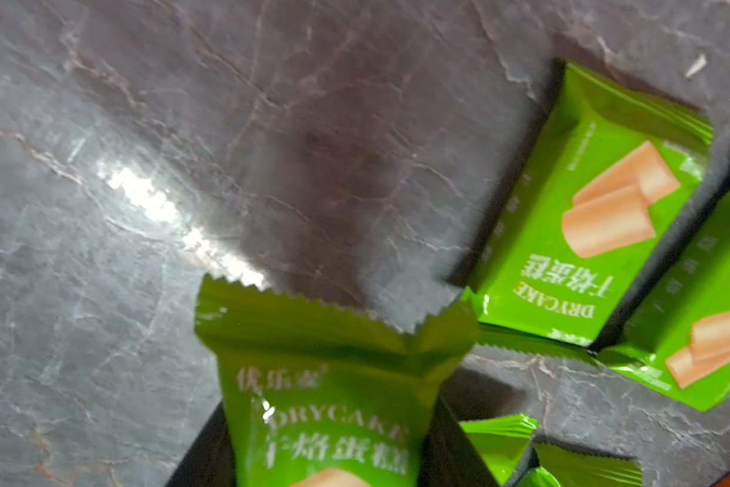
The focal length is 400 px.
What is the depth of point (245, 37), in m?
0.10
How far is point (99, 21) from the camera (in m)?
0.10
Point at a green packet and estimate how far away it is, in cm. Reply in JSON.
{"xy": [612, 176], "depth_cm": 10.6}
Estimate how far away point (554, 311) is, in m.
0.12
